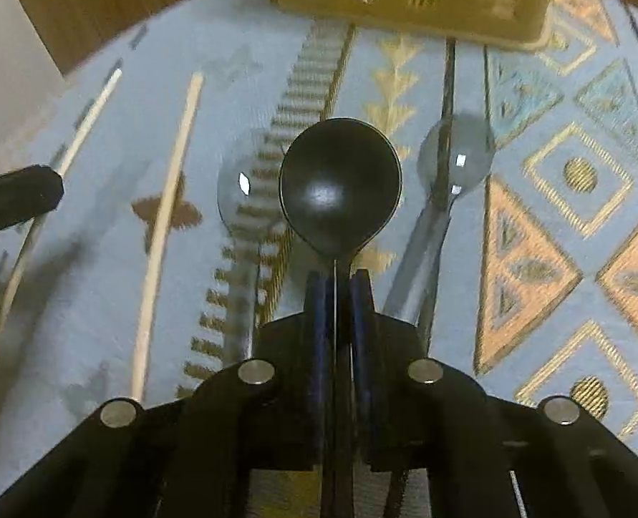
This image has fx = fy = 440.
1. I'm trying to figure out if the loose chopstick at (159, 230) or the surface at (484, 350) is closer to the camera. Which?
the surface at (484, 350)
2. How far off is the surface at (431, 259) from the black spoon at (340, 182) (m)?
0.063 meters
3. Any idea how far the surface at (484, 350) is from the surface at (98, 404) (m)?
0.158 meters
